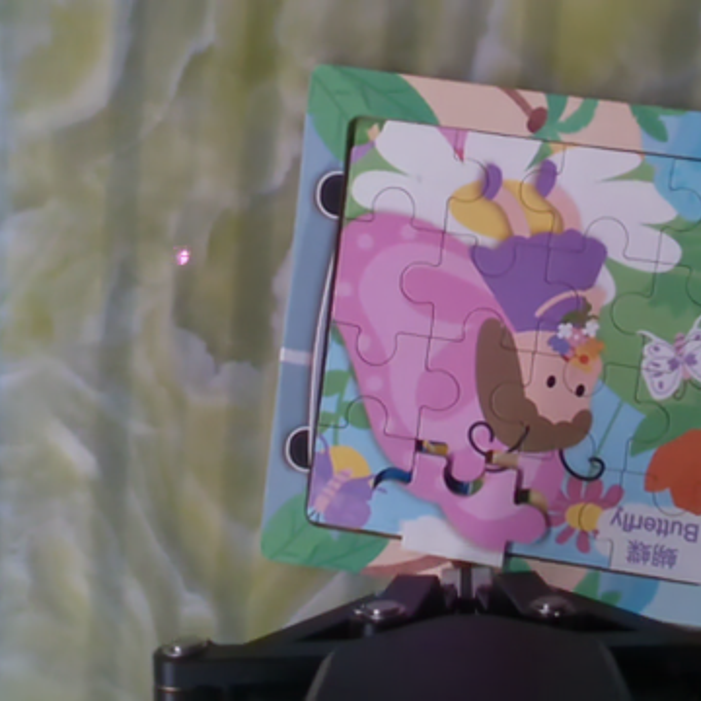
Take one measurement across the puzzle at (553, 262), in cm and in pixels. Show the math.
Physical span ≈ 13.4 cm
Endpoints: (518, 553), (573, 98)
Apparent span = √((573 − 518)² + (553 − 98)²) = 458 px
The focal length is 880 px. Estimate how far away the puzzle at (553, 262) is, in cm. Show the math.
Distance from the camera = focal length × physical span ÷ apparent span = 880 × 13.4 ÷ 458 = 25.7 cm
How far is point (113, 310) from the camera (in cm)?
26.8
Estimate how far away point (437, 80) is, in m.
0.251
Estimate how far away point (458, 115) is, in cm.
25.2
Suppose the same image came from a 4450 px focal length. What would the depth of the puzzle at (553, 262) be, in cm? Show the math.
Distance from the camera = focal length × physical span ÷ apparent span = 4450 × 13.4 ÷ 458 = 130.2 cm
